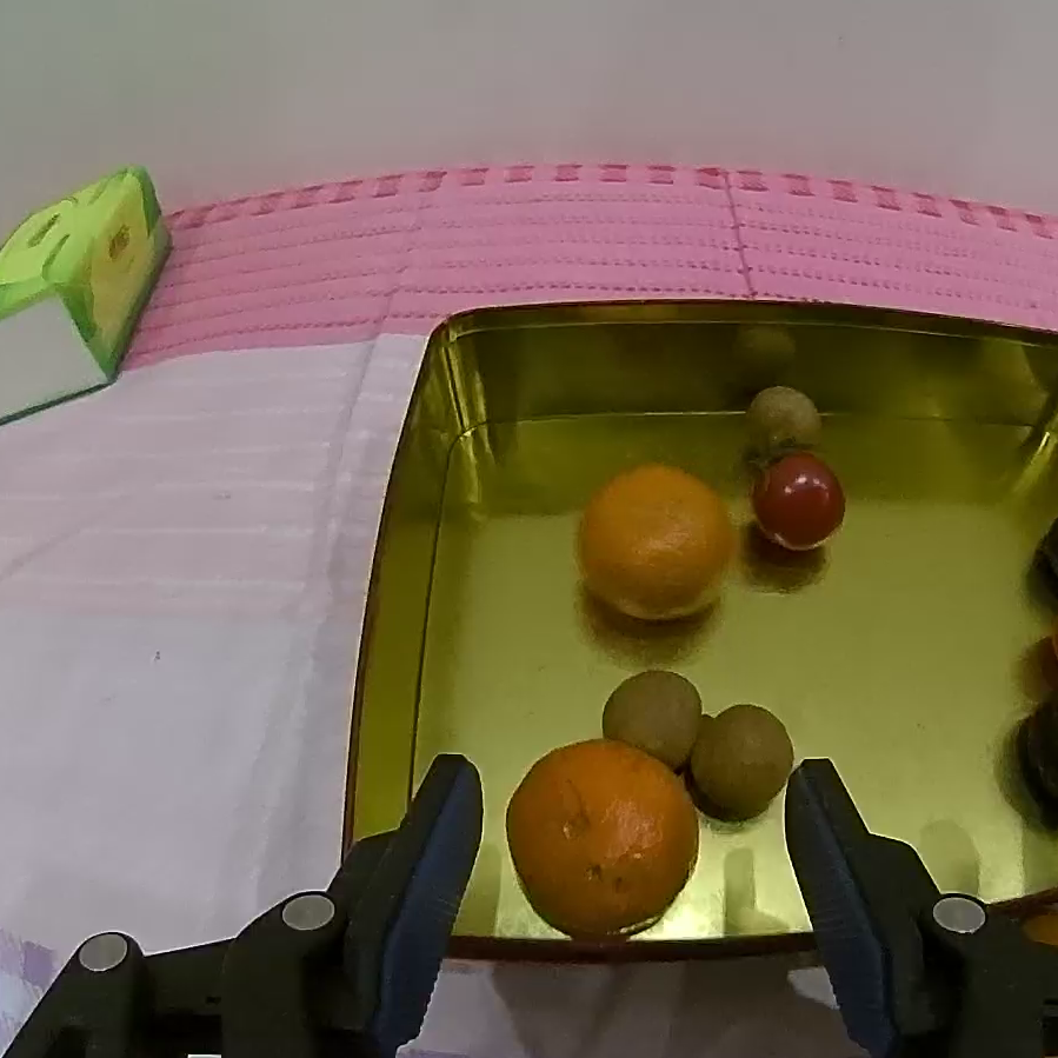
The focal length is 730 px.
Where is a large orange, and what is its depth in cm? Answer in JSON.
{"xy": [603, 825], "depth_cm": 13.8}
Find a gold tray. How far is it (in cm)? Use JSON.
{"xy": [897, 650], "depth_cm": 20.0}
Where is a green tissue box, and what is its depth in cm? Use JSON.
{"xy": [40, 326], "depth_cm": 22.7}
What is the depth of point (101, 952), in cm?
6.0
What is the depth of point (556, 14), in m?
0.28
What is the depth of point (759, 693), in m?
0.19
